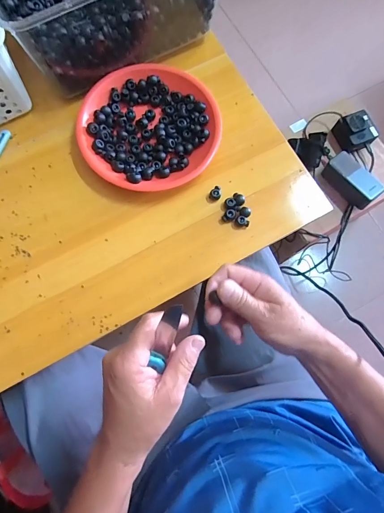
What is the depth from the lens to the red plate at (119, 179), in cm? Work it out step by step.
Opposite edges: (75, 127), (222, 127)
Physical size across the view ≈ 21.0 cm
Size in the image = 222 - 75 = 147 px
Focal length ≈ 310 px
Distance = focal length × physical size / size in the image = 310 × 21.0 / 147 = 44.3 cm
